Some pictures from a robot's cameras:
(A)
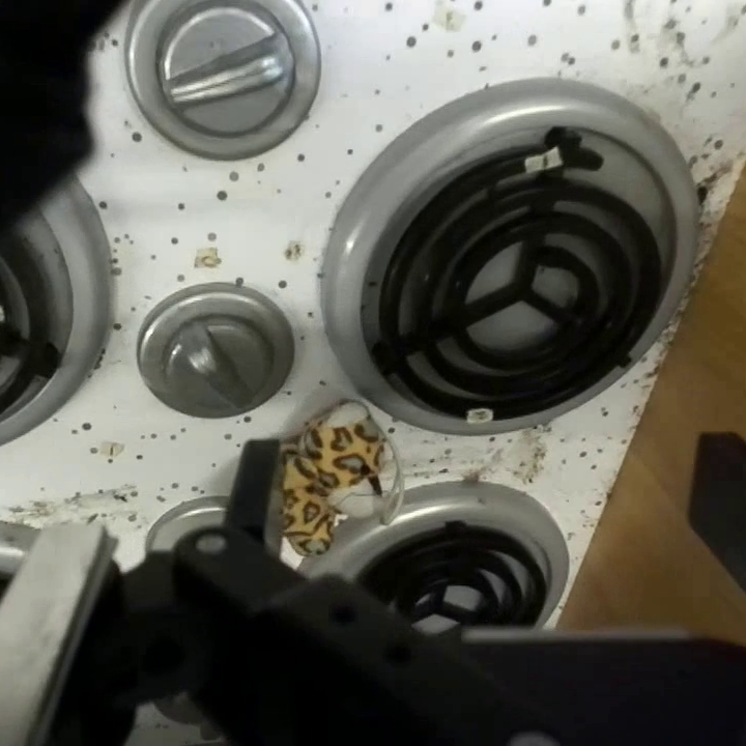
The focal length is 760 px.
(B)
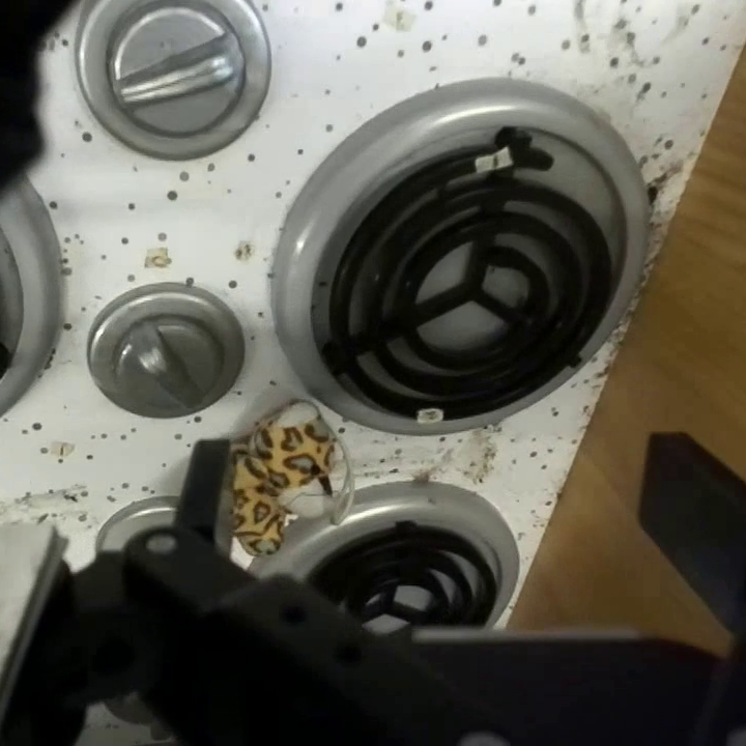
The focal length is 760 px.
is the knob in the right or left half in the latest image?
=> Left
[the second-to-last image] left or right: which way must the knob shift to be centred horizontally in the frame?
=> Right
